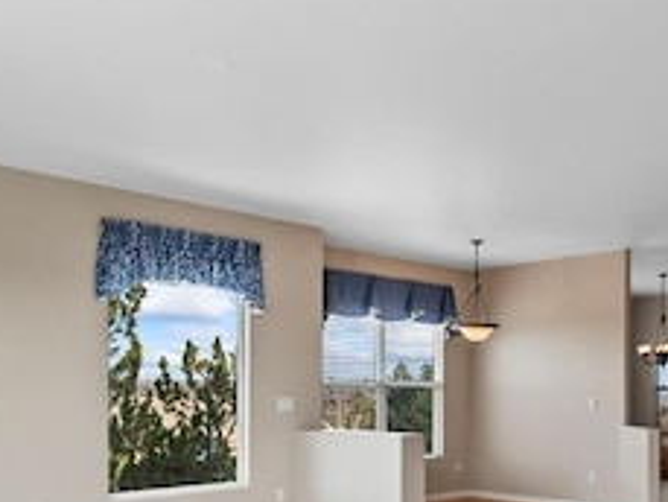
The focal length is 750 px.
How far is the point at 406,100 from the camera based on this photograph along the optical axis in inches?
153

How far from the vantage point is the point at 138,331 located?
582 cm

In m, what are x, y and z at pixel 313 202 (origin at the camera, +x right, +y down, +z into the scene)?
(-0.12, -0.31, 5.96)

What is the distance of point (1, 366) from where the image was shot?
506cm

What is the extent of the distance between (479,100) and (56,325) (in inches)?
128

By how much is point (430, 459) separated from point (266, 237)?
12.0 ft

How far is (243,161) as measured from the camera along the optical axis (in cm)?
496

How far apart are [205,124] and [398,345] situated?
481 cm

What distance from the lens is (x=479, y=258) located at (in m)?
8.43

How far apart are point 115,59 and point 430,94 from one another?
56.2 inches

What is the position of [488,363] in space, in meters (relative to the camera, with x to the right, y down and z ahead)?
(1.91, 1.40, 8.95)

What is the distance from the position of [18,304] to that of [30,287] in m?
0.14

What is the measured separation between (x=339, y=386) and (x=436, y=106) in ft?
15.3

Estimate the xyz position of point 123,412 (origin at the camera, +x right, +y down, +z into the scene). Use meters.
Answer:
(-1.54, 1.24, 5.63)

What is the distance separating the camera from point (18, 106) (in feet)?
13.8

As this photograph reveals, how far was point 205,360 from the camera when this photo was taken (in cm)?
610

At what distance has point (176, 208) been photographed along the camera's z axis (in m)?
6.01

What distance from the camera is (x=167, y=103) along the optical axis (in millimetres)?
4056
